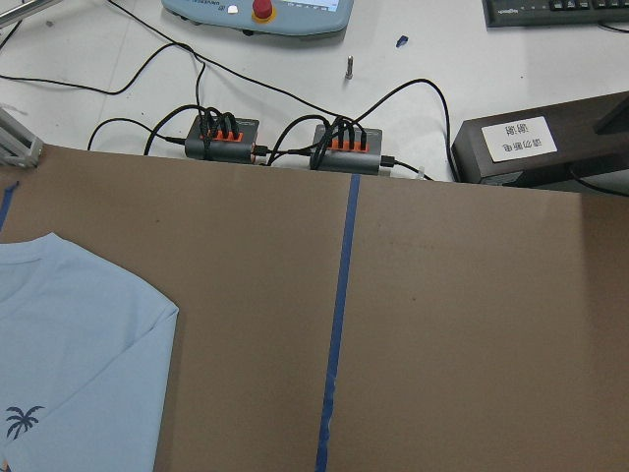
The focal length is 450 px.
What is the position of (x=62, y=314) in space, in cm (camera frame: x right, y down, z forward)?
(-27.0, 8.5, 48.5)

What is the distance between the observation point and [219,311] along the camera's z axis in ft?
1.569

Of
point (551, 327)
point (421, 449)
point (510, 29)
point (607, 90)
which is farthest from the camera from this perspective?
point (510, 29)

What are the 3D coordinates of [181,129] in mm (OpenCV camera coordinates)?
(-196, -153, 663)

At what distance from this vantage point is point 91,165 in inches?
21.15

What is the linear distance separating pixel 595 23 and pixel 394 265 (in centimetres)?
52.8

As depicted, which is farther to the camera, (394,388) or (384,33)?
(384,33)

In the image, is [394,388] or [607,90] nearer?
[394,388]

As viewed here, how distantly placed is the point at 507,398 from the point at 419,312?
11.5 cm

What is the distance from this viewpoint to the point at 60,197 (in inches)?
20.75

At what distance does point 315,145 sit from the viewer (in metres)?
0.597

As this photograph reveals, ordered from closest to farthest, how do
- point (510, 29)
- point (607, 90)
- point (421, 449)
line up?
point (421, 449) < point (607, 90) < point (510, 29)

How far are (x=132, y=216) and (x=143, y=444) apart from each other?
24.0 centimetres

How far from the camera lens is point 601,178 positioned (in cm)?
60.1

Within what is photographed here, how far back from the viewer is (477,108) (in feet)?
2.134

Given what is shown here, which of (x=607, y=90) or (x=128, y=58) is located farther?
(x=128, y=58)

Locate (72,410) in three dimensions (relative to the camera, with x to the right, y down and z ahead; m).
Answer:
(-0.243, 0.176, 0.452)

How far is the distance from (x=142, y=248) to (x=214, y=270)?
0.086 meters

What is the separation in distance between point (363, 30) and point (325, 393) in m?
0.541

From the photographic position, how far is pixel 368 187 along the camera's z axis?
511 mm

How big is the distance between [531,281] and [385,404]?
0.643 feet

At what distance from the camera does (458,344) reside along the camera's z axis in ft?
1.493

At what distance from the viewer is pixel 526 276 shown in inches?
18.59
